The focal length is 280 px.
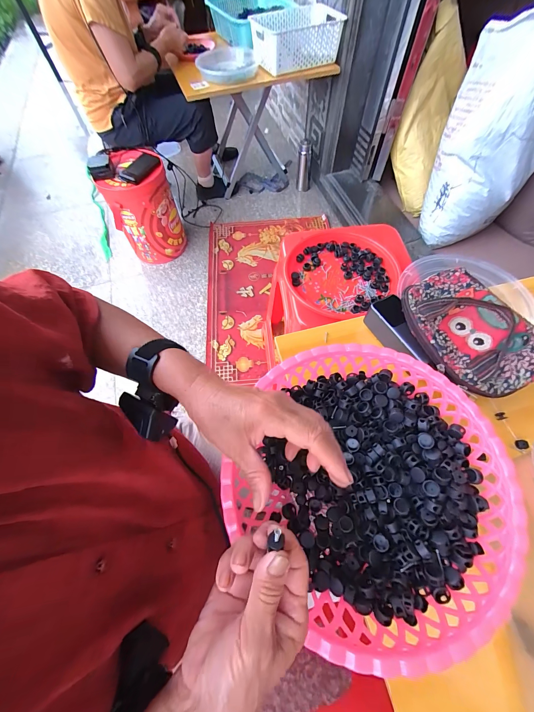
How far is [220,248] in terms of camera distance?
129.2 centimetres

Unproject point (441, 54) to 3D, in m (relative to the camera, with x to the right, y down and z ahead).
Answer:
(0.660, -1.140, 1.041)

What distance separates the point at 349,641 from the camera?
244 mm

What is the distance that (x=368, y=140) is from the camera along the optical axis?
1.256 m

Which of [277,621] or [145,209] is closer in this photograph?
[277,621]

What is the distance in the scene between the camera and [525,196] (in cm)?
114.0

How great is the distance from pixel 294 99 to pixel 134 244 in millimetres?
1170

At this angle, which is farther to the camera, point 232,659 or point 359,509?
point 359,509

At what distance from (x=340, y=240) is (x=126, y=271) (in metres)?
1.062

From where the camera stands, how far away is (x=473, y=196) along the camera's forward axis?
1094 millimetres

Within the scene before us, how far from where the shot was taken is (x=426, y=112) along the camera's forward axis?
1.204 metres

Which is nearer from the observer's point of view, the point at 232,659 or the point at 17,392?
the point at 232,659

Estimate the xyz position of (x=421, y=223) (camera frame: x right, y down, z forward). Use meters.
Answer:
(0.703, -0.602, 1.252)

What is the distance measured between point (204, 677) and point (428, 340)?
427 millimetres

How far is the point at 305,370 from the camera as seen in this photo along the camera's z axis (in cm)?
37.4

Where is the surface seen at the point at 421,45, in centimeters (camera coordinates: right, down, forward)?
(57.7, -116.1, 103.0)

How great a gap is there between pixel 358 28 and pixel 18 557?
1.640 metres

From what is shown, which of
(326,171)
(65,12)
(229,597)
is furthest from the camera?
(326,171)

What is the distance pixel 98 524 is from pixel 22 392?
4.85 inches

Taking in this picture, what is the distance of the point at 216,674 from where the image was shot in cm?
17.8

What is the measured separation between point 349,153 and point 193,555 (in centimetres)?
166.9

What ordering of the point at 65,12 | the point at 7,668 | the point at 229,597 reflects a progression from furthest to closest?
the point at 65,12 → the point at 229,597 → the point at 7,668

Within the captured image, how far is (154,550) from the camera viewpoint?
0.277 m
